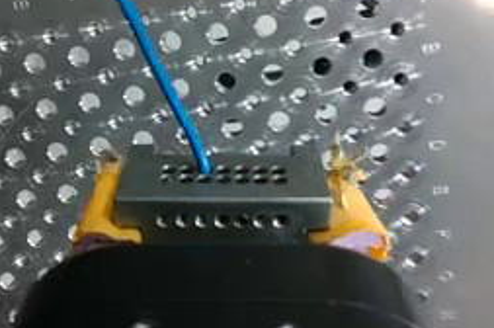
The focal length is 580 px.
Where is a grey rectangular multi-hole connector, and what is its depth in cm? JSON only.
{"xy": [258, 202], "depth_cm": 11.2}
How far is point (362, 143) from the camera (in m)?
0.247
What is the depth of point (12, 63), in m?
0.254
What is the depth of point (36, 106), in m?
0.258
